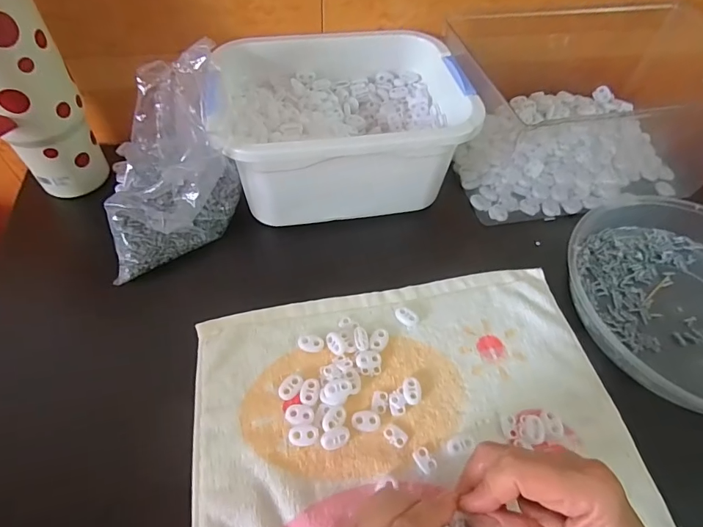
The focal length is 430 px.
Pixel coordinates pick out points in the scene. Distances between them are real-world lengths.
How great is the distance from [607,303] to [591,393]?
101 mm

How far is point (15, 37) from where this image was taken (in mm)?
343

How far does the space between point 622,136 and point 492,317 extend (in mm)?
329

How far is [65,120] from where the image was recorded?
409 millimetres

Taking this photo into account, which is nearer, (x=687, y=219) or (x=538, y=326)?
(x=538, y=326)

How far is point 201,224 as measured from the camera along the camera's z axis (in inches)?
16.86

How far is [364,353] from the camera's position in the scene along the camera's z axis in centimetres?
36.2

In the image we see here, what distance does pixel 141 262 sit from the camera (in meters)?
0.406

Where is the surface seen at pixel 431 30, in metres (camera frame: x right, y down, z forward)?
(0.092, -0.268, 0.486)

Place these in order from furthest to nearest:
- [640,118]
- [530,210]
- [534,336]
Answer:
[640,118], [530,210], [534,336]

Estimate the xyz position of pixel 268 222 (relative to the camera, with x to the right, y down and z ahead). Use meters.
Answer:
(-0.088, -0.044, 0.446)

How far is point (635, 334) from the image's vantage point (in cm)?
39.6

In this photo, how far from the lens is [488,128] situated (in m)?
0.539

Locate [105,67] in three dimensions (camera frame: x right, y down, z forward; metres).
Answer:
(-0.277, -0.220, 0.474)

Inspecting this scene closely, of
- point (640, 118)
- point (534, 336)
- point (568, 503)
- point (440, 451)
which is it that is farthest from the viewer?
point (640, 118)

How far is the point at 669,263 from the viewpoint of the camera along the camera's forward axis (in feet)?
1.472

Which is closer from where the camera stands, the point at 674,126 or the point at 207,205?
the point at 207,205

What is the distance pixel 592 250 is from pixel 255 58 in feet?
1.350

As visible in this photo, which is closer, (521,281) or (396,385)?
(396,385)

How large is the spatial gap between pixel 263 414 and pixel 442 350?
16.1 centimetres

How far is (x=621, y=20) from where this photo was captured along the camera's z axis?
0.517m

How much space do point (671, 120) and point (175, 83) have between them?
57.2 cm

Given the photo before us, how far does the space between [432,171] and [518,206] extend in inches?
4.69
